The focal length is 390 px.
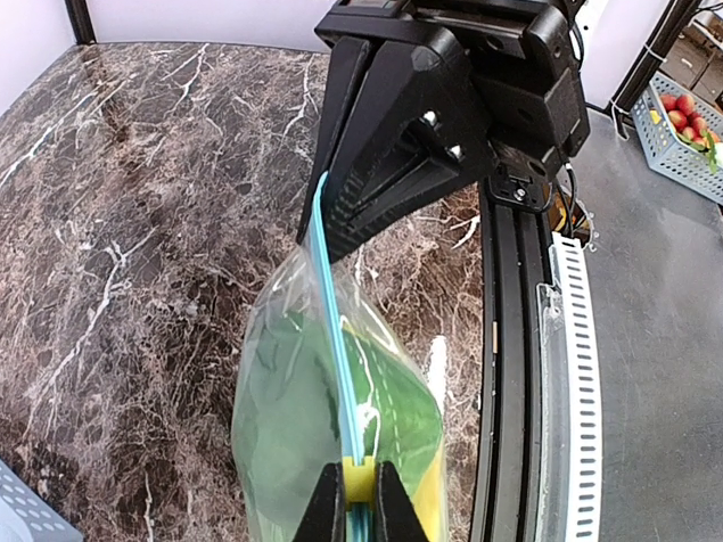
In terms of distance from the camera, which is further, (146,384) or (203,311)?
(203,311)

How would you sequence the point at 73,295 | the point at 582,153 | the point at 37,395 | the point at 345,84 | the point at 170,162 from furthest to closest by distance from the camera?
the point at 582,153, the point at 170,162, the point at 73,295, the point at 37,395, the point at 345,84

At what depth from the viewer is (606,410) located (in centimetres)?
29.9

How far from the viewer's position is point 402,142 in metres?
0.152

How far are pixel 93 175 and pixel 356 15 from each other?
0.373 meters

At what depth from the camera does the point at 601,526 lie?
0.243 metres

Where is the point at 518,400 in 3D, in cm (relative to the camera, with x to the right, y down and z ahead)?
(13.2, 10.8, 29.7)

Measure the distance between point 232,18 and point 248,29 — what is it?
33 millimetres

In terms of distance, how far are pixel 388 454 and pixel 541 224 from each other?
360 mm

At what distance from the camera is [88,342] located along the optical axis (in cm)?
26.7

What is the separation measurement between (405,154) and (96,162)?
0.390 m

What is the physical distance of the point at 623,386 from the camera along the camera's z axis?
313 millimetres

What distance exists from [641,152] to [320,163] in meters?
0.660

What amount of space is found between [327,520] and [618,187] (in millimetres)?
570

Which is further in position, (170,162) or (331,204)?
(170,162)

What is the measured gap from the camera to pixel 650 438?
0.944ft

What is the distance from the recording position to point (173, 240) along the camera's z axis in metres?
0.327

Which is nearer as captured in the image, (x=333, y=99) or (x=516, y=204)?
(x=333, y=99)

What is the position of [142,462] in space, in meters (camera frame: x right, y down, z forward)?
(-0.159, 0.141, 0.231)

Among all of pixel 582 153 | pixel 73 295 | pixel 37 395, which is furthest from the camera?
pixel 582 153

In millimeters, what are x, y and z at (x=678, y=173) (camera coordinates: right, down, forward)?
(532, -162, 491)

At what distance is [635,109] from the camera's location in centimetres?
54.2

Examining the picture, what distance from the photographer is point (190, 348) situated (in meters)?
0.281
